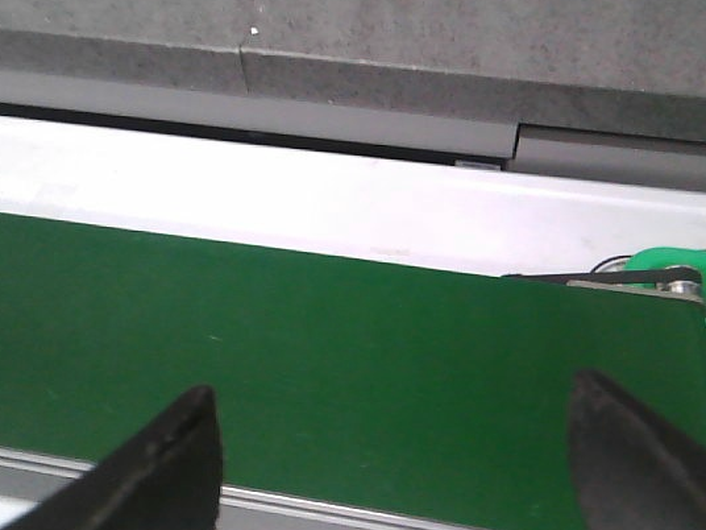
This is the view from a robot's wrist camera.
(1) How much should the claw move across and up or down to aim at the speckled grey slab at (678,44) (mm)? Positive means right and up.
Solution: [+208, +46]
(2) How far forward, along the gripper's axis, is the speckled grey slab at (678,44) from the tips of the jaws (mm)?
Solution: 388
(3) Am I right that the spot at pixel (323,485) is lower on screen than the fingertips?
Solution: yes
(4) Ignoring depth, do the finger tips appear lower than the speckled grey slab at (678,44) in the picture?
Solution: yes
